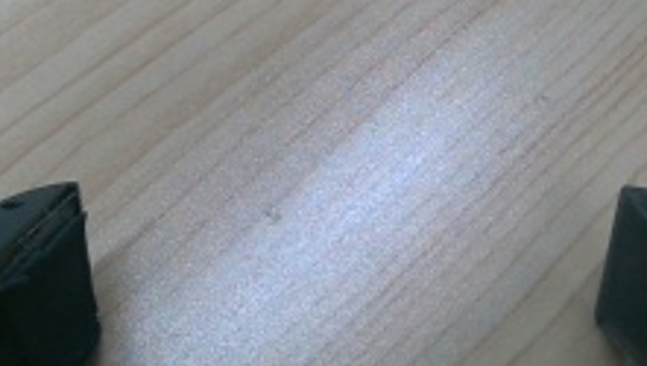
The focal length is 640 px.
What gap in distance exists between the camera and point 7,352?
0.227ft

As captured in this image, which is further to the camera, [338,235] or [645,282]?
[338,235]

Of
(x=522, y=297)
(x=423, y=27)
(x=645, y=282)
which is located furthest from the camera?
(x=423, y=27)

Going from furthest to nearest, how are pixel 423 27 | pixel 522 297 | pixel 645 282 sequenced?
pixel 423 27 → pixel 522 297 → pixel 645 282

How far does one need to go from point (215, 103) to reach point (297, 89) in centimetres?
1.6

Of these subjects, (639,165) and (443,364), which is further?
(639,165)

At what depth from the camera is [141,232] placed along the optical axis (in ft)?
0.356

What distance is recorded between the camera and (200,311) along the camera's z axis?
103 mm

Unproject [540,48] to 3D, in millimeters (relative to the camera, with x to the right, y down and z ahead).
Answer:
(44, -27, 134)

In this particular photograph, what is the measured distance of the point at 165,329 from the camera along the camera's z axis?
101mm

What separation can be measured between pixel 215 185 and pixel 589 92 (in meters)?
0.076

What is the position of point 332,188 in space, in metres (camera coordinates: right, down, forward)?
(0.002, 0.001, 0.115)

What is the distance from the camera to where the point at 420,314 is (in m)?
0.105

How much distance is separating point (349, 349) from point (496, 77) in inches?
2.50

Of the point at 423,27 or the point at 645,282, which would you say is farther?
the point at 423,27

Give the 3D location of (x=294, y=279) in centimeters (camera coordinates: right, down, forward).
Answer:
(-0.5, 1.6, 10.6)

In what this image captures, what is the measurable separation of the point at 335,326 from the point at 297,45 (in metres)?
0.059

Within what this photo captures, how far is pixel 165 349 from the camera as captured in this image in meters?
0.099

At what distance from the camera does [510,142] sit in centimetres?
12.2

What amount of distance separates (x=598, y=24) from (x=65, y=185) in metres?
0.112

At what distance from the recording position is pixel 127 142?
0.117 m

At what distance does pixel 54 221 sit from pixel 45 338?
15mm

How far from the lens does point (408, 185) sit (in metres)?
0.116
